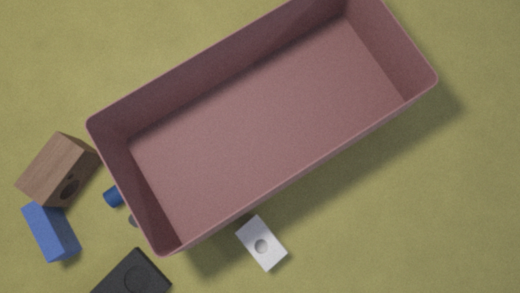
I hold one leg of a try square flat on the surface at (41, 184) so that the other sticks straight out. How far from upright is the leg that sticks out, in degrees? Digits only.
0
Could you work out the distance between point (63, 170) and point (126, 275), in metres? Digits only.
0.158
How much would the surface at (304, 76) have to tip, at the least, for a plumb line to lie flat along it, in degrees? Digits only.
90
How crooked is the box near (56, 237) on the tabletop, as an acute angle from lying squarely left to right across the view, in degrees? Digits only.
58
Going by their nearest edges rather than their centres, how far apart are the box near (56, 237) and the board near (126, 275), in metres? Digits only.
0.051
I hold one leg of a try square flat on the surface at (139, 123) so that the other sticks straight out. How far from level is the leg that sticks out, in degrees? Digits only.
0
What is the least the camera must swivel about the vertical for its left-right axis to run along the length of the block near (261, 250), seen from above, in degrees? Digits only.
50
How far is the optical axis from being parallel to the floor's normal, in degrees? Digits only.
10
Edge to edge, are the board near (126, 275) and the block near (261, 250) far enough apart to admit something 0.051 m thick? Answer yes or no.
yes
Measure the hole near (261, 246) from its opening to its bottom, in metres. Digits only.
0.016
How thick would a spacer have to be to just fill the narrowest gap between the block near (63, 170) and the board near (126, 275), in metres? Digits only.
0.108
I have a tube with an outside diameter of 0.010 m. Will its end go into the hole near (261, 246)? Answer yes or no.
yes
